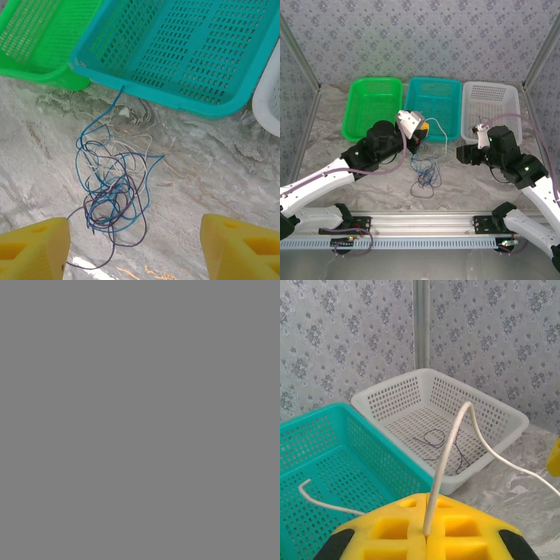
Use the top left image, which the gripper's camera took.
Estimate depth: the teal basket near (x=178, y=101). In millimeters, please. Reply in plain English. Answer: From the viewpoint of this photo, the teal basket near (x=178, y=101) is 256 mm away.
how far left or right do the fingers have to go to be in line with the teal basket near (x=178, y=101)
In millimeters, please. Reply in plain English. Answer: Relative to the jaws, the side-to-side position of the teal basket near (x=178, y=101) is 51 mm to the right.
